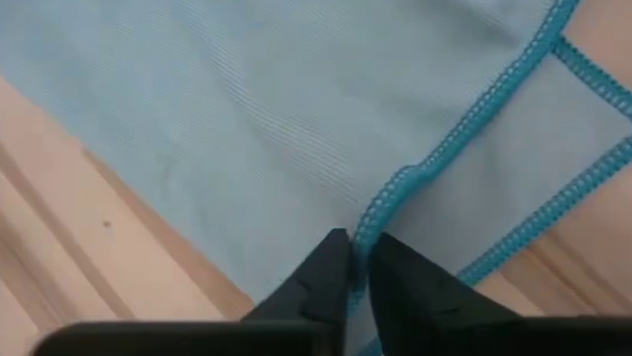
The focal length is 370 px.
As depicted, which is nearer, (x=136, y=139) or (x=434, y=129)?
(x=434, y=129)

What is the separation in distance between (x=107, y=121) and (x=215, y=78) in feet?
0.200

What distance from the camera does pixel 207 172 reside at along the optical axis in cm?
14.9

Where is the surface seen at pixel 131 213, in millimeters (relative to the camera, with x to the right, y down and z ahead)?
(-82, 16, 167)

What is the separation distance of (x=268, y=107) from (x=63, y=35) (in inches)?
4.54

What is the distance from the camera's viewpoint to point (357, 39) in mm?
127

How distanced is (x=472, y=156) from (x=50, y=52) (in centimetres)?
19.5

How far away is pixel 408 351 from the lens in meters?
0.081

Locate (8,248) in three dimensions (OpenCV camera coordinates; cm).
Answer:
(-15.9, 3.6, 19.3)

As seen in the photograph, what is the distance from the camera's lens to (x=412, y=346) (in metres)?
0.082

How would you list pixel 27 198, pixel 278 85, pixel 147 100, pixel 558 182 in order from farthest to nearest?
pixel 27 198
pixel 147 100
pixel 278 85
pixel 558 182

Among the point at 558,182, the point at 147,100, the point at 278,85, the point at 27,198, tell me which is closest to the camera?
the point at 558,182

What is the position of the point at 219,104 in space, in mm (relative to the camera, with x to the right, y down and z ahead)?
(-38, -29, 146)

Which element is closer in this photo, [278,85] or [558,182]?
[558,182]

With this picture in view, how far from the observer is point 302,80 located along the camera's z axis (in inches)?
5.29

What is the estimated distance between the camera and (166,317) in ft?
0.535

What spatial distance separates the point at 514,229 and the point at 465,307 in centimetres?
6.1

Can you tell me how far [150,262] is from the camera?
0.165 metres

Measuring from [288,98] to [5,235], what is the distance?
0.173 meters

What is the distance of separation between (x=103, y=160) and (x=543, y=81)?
17.8 cm

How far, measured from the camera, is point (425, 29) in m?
0.120

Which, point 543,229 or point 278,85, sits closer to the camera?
point 543,229

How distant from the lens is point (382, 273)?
3.67 inches
